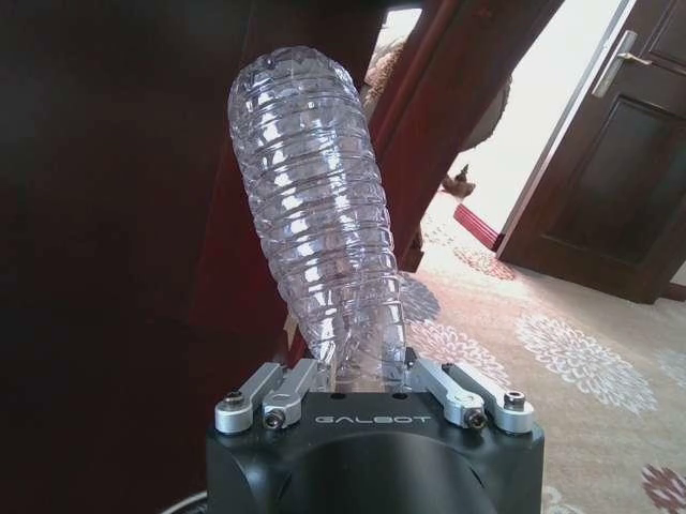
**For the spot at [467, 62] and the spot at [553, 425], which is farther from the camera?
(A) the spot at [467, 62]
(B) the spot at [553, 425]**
(B)

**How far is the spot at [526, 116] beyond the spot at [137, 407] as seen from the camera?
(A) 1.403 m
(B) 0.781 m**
(A)

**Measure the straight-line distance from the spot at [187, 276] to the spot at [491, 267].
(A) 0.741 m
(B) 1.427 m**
(B)

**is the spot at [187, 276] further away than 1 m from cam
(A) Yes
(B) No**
(B)

